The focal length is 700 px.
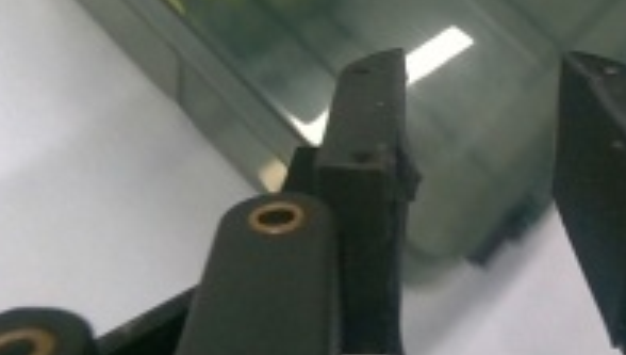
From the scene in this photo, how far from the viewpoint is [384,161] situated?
0.078 metres

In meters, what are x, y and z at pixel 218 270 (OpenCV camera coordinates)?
(-0.009, 0.009, 0.069)

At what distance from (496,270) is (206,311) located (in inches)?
4.43

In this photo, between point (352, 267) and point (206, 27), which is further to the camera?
point (206, 27)

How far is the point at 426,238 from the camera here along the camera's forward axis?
0.114m

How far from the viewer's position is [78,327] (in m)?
0.066

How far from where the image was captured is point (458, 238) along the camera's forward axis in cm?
11.5

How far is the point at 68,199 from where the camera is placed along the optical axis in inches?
6.09

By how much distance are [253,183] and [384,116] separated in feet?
0.250

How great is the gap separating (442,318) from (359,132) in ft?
0.278

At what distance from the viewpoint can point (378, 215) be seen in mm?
78

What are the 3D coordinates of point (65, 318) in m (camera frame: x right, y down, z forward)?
(-0.022, 0.012, 0.068)

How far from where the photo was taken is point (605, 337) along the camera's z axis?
0.160m

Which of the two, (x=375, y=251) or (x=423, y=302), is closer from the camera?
(x=375, y=251)

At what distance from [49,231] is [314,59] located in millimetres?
70

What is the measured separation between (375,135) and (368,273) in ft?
0.053

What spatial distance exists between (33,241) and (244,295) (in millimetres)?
98

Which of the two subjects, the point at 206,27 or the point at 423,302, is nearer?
the point at 206,27

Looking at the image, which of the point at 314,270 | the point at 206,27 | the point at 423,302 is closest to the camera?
the point at 314,270

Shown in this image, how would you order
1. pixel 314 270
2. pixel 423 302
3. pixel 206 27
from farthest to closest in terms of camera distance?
pixel 423 302 → pixel 206 27 → pixel 314 270

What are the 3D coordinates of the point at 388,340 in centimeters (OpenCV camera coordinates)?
(0.9, 1.9, 8.5)

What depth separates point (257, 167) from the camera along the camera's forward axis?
0.150 metres

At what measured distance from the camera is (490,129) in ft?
0.453
